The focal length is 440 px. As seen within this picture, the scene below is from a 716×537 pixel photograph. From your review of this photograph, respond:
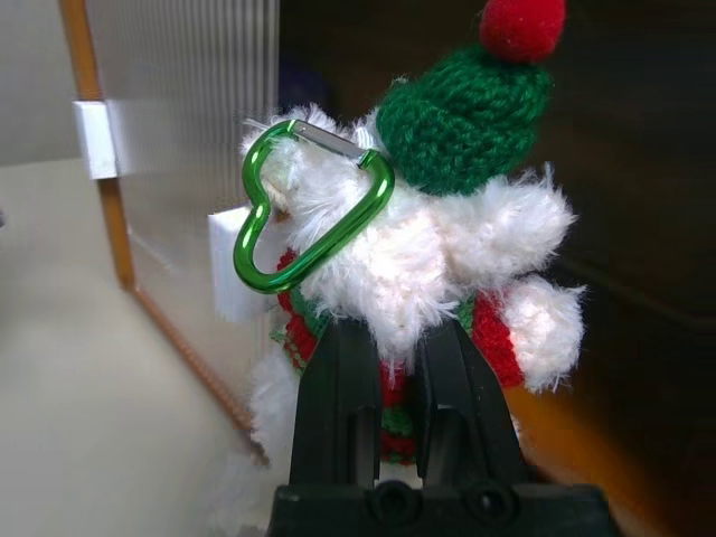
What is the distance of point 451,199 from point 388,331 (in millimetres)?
30

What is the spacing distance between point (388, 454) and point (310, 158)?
6.7 cm

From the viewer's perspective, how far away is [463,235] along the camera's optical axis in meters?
0.089

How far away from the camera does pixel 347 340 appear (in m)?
0.081

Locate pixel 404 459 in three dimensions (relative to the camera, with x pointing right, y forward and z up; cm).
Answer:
(1.2, 9.6, -4.2)

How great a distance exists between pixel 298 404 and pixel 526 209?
5.7 cm

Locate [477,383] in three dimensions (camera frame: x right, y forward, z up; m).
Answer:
(0.022, 0.076, -0.020)

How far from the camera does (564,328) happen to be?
99 mm

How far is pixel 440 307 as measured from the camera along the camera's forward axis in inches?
3.44

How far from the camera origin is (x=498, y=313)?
0.098m

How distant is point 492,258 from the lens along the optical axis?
90 millimetres

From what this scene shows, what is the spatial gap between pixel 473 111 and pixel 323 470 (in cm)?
6.6

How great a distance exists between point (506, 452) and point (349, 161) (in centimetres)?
6.2

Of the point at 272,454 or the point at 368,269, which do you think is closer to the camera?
the point at 368,269

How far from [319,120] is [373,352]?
0.056 m

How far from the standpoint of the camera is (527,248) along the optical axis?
9.0cm

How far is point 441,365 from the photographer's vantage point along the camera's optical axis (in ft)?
0.256

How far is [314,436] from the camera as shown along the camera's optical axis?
0.069m

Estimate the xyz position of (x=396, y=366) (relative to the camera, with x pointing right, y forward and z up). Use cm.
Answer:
(0.9, 8.6, -1.9)

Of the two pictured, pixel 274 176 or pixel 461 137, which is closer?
pixel 461 137
